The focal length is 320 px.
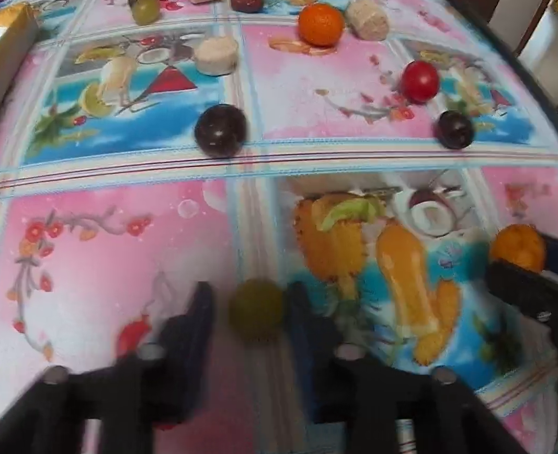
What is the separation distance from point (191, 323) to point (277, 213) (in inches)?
2.80

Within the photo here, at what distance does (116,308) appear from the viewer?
11.8 centimetres

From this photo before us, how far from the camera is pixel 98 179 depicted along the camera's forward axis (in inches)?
5.64

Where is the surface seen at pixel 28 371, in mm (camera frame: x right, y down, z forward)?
(-105, 65, 96)

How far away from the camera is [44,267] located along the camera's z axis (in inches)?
4.68

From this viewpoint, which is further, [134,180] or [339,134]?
[339,134]

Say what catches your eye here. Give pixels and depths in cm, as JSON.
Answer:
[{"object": "small green fruit", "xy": [257, 308], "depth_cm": 11.3}]

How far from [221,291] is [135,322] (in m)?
0.04

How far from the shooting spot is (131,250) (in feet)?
0.43

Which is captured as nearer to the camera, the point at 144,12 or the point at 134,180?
the point at 134,180

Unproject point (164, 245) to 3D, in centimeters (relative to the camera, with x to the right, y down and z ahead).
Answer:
(-5.0, 0.8, 13.4)

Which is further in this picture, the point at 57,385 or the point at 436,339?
the point at 436,339

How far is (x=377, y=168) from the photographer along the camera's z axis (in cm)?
17.0

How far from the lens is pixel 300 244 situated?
0.472 ft

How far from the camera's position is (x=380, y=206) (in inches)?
6.27

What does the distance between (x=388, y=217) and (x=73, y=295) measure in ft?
0.50

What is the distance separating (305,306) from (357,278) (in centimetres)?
4.3

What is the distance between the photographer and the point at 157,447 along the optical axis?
0.10 meters
